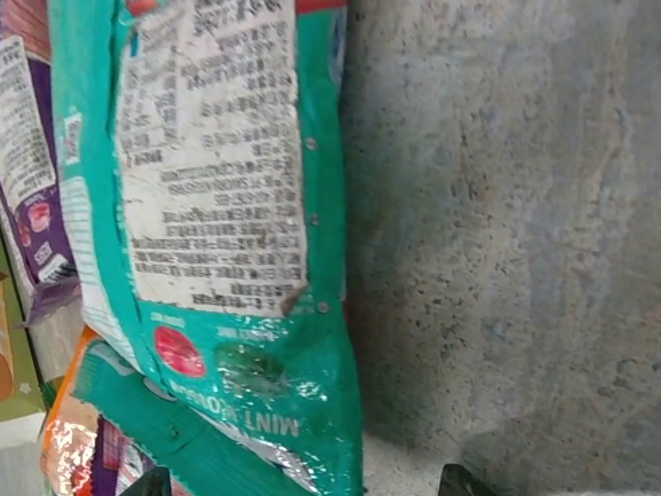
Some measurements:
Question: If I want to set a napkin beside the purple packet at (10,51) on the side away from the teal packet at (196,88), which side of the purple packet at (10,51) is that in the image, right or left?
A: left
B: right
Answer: A

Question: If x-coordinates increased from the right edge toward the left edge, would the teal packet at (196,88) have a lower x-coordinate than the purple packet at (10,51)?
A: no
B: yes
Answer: B

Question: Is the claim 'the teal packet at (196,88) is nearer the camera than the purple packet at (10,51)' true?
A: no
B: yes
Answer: B

